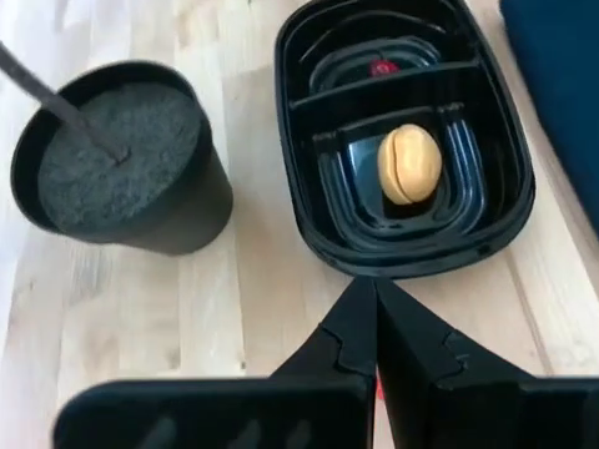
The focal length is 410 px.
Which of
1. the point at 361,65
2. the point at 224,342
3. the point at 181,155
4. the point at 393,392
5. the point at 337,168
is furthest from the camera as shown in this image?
the point at 361,65

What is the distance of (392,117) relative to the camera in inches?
12.57

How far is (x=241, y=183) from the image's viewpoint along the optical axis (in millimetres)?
337

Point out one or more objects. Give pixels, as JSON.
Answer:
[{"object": "dark red berry", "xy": [382, 69]}]

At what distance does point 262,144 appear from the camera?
0.35 metres

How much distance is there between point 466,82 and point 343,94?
0.09 meters

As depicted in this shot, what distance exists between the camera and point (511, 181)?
24.1cm

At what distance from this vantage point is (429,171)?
261 millimetres

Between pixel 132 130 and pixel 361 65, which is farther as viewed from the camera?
pixel 361 65

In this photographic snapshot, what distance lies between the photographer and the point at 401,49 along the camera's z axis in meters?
0.34

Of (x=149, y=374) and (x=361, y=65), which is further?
(x=361, y=65)

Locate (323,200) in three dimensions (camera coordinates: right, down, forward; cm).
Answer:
(1.8, -1.8, 29.3)

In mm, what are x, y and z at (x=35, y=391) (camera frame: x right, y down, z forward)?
(-189, 120, 307)

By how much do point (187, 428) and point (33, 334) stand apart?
0.35 metres

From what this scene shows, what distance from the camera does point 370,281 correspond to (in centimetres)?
10.3

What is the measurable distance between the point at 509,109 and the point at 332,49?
0.554 ft

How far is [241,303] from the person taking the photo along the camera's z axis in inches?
11.64

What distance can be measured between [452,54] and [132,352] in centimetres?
33.3
